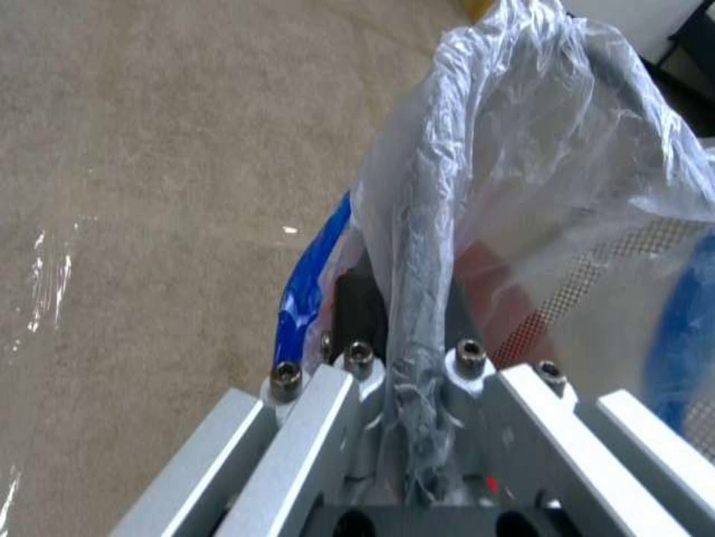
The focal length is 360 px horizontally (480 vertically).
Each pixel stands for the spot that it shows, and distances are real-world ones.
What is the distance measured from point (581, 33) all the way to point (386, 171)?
80 millimetres

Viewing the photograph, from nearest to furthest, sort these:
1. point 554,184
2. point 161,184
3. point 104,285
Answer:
point 554,184, point 104,285, point 161,184

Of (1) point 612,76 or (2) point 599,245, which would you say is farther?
(2) point 599,245

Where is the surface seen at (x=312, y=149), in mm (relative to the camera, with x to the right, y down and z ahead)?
(-90, -176, 723)

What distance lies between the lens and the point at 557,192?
0.156 m

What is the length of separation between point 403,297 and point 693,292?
15.6cm

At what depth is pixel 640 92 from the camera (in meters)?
0.133

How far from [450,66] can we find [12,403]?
495 mm

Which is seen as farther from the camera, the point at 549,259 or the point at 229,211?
the point at 229,211

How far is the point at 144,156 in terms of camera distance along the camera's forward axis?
56.6 centimetres

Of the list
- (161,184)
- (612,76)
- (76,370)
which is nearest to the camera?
(612,76)

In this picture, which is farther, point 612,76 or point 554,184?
point 554,184

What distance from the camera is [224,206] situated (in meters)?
0.584

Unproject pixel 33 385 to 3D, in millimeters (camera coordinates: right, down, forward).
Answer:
(-351, 95, 389)

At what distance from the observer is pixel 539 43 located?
125 mm

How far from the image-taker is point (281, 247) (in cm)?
59.3

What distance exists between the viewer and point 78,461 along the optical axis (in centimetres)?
37.6

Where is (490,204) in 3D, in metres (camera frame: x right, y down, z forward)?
(0.057, -0.020, 0.156)

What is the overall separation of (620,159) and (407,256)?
4.27 inches

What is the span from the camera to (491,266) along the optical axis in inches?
7.40

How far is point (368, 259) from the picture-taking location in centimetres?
12.2

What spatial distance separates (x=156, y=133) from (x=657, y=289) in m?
0.657

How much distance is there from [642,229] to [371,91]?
0.810 metres
